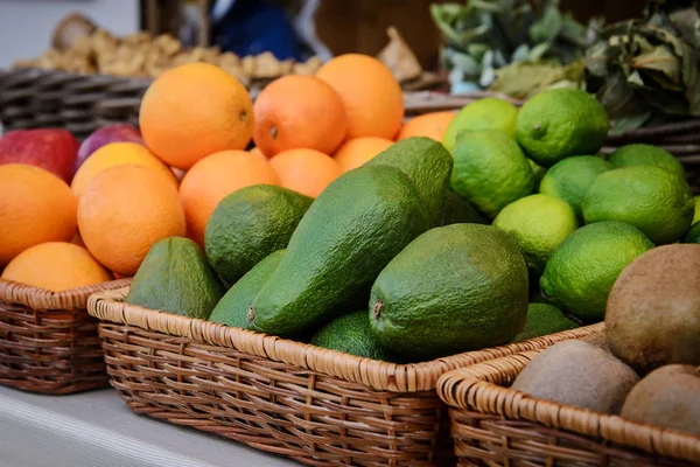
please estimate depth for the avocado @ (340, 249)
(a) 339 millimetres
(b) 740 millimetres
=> (b) 740 millimetres
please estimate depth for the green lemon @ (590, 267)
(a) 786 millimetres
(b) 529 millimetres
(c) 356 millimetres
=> (a) 786 millimetres
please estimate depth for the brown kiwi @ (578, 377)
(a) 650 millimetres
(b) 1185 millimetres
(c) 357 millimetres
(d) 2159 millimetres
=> (a) 650 millimetres
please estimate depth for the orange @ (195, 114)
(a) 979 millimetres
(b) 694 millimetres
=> (a) 979 millimetres
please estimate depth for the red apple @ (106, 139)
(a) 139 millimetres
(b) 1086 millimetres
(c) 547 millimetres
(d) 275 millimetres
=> (b) 1086 millimetres
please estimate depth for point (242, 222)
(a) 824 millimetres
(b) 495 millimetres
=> (a) 824 millimetres
